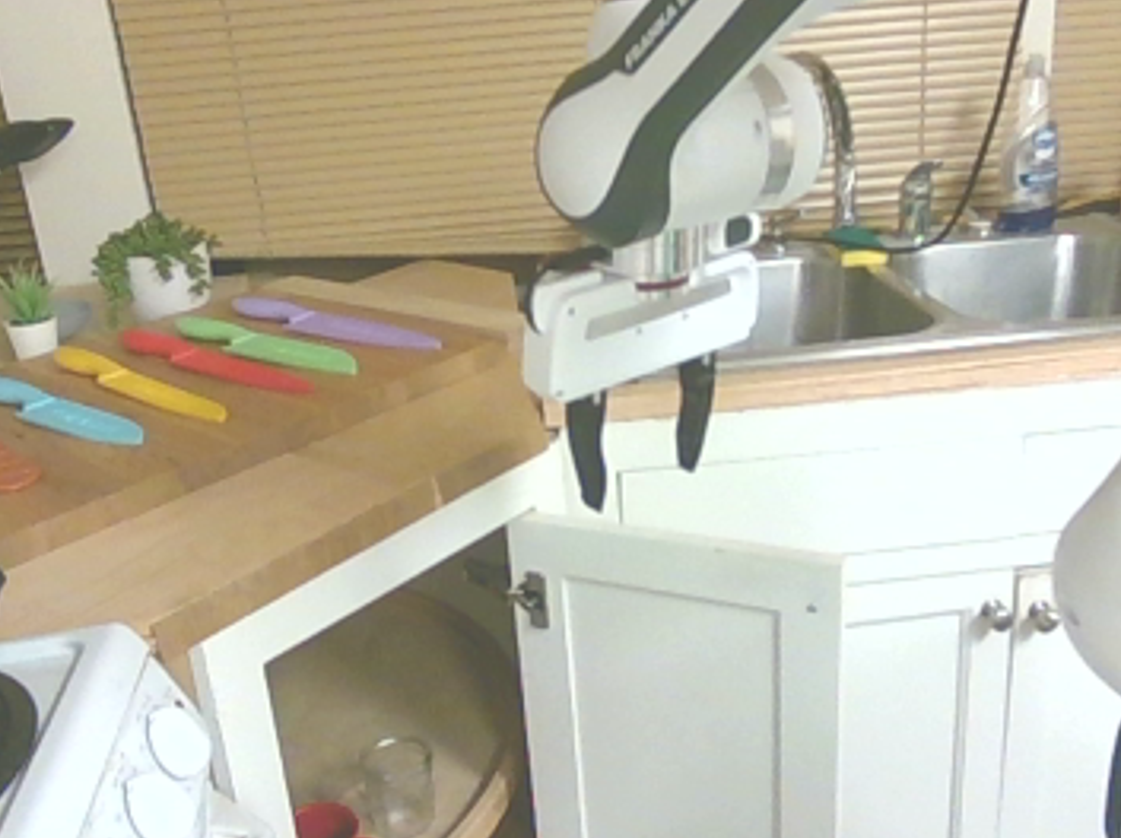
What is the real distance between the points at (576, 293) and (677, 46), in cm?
22.5
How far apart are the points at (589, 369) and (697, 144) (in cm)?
20.4
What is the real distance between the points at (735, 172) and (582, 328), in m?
0.169
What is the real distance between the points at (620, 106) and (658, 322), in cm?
23.6
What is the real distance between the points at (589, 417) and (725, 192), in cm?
21.6
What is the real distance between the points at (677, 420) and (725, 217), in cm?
24.4
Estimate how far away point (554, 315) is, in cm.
82.0
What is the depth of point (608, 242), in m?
0.719
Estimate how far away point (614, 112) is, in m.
0.671
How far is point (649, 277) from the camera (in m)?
0.838
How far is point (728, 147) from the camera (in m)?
0.710
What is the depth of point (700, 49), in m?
0.621
